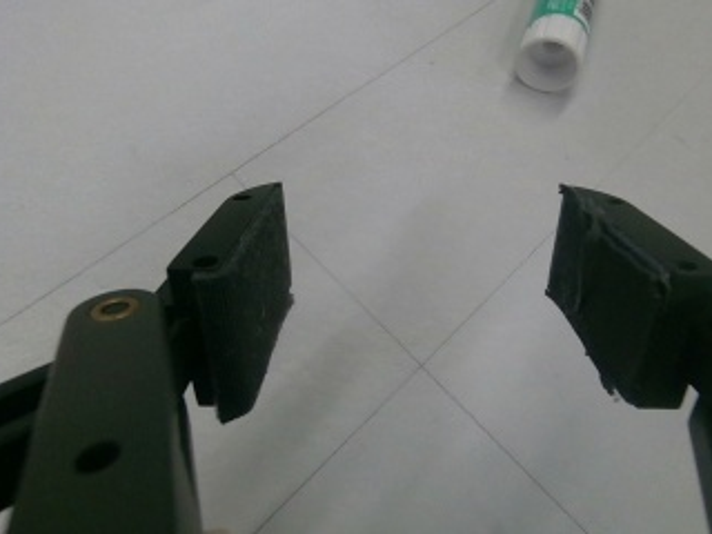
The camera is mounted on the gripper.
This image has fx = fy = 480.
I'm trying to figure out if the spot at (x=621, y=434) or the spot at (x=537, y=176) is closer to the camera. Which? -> The spot at (x=621, y=434)
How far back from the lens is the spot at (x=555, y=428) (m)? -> 0.138 m
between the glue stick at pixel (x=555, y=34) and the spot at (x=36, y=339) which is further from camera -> The glue stick at pixel (x=555, y=34)
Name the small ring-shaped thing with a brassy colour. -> A metal insert in a hole on the gripper
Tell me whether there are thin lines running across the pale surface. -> Yes, thin dark lines cross the pale surface.
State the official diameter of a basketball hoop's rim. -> 18 inches (about 46 cm)
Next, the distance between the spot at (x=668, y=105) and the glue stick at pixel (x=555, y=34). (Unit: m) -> 0.064 m
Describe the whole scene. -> Two black gripper fingers reach in from the left and right over a pale surface marked with thin crossing lines. A white and green tube lies near the top right, partly out of view. The space between the fingers is empty.
